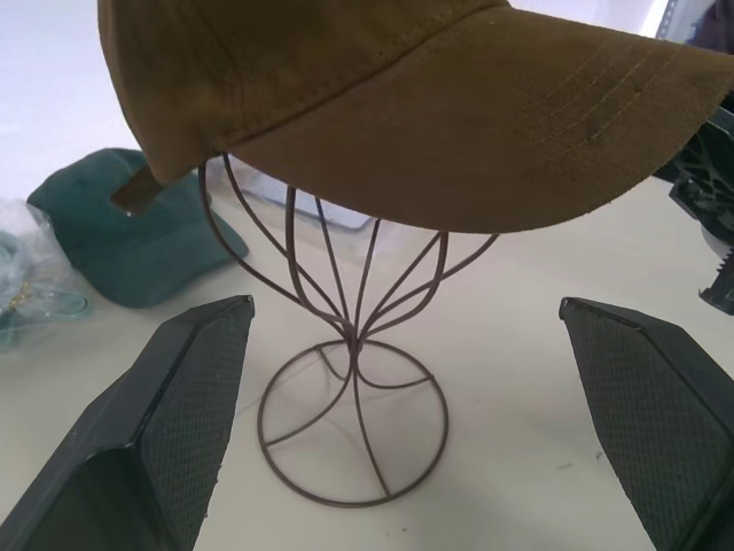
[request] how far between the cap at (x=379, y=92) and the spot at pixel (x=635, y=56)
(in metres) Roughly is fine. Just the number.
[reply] 0.08
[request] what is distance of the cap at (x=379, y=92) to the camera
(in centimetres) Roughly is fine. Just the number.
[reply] 14
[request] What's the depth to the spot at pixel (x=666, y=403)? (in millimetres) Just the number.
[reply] 69
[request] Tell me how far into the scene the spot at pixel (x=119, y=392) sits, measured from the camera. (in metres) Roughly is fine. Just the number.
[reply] 0.06
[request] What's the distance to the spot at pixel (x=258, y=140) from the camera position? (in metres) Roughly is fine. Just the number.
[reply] 0.14
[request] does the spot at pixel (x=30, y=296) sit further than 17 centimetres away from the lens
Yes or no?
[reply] yes
